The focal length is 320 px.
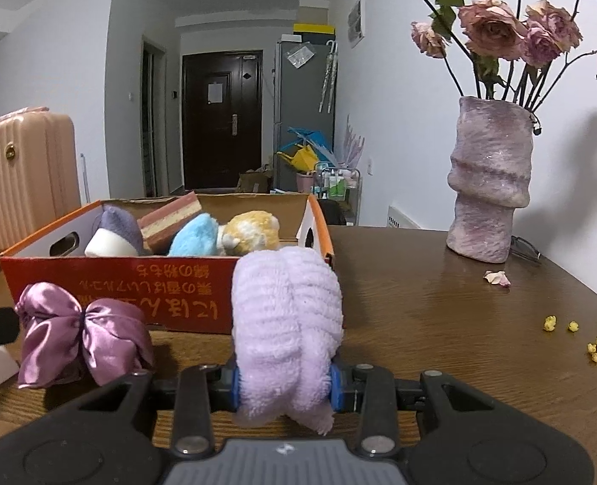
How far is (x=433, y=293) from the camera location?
12.90 inches

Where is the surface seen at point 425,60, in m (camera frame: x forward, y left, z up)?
(0.963, -0.470, 0.687)

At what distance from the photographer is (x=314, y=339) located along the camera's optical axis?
0.114 metres

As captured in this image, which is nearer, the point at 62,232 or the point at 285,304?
the point at 285,304

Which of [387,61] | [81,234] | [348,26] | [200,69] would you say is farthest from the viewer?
[200,69]

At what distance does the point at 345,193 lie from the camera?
1866 millimetres

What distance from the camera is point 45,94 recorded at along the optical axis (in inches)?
77.00

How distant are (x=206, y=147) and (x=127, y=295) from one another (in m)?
4.630

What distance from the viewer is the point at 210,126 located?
4339 millimetres

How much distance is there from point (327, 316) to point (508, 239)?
0.425 meters

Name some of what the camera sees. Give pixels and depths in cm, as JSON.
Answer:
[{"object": "lilac fleece roll", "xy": [287, 319], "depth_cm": 11.7}, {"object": "bench", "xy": [435, 310], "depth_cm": 29.3}, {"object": "vase", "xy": [490, 183], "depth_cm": 37.6}]

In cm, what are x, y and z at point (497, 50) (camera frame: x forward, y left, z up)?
(23.0, -20.2, 20.2)

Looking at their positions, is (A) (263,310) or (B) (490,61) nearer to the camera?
(A) (263,310)

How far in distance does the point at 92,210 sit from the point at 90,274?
23.6 cm

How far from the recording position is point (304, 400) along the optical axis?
0.102 m

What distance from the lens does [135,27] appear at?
7.730 feet

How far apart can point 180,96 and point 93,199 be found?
2468 mm

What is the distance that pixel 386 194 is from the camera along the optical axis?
1.501 metres
